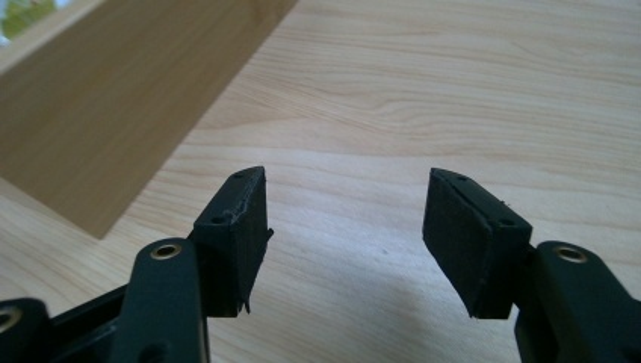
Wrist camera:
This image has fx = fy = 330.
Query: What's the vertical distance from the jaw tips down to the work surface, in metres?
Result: 0.031
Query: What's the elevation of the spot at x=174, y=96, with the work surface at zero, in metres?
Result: 0.024
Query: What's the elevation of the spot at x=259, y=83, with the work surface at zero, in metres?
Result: 0.000
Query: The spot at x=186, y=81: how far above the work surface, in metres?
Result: 0.024
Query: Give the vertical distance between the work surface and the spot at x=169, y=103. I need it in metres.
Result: 0.023
